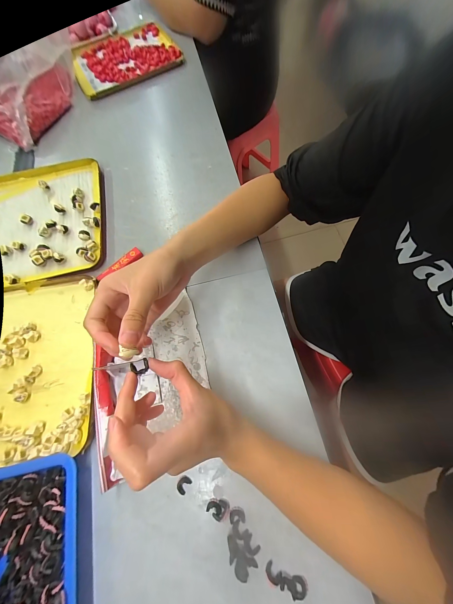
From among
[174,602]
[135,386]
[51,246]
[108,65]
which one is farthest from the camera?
[108,65]

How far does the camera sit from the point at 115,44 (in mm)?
538

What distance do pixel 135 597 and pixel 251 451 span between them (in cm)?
18.7

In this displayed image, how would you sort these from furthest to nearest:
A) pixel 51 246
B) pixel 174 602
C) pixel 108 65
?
pixel 108 65, pixel 51 246, pixel 174 602

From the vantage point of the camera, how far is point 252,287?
1.071 ft

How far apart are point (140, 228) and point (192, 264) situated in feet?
0.552

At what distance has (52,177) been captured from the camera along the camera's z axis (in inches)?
16.54

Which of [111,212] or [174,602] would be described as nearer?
[174,602]

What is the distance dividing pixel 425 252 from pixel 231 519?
1.141ft

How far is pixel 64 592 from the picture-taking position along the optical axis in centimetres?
20.8

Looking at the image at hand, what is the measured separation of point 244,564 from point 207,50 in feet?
3.175

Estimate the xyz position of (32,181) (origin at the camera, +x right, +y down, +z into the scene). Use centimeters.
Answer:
(-35.9, -22.4, 41.5)

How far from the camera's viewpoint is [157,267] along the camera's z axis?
0.219 meters

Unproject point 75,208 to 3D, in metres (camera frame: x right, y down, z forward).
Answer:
(-0.258, -0.160, 0.383)

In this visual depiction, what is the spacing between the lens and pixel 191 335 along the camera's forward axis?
30.8 cm

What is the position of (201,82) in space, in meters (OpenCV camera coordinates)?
(-0.065, -0.561, 0.571)

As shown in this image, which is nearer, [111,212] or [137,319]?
[137,319]

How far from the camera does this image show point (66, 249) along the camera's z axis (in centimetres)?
37.1

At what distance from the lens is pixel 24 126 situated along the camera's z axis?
43.0cm

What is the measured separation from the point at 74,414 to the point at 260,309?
0.881 feet

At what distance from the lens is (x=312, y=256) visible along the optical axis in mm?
615

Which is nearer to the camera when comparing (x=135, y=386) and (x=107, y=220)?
(x=135, y=386)

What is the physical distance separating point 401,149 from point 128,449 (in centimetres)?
33.1
